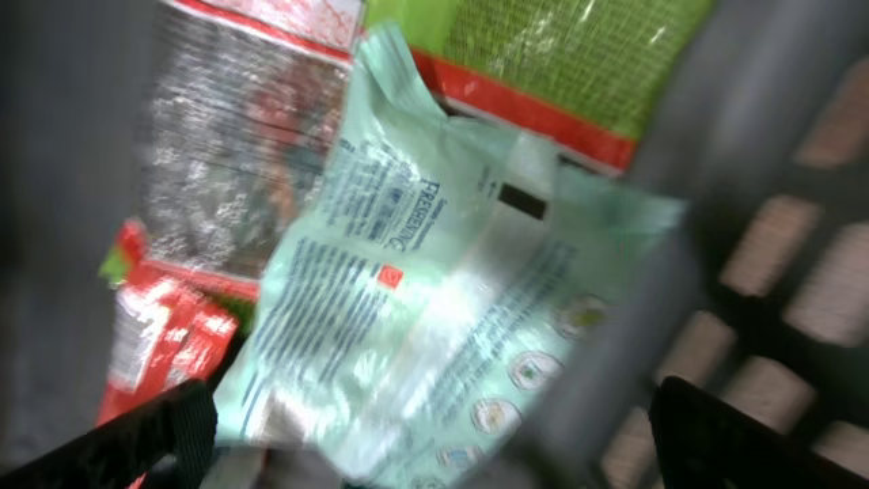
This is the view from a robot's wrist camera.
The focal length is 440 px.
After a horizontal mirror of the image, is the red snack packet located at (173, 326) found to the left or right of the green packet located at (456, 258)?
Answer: right
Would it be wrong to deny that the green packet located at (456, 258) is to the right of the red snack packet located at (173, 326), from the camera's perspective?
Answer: yes
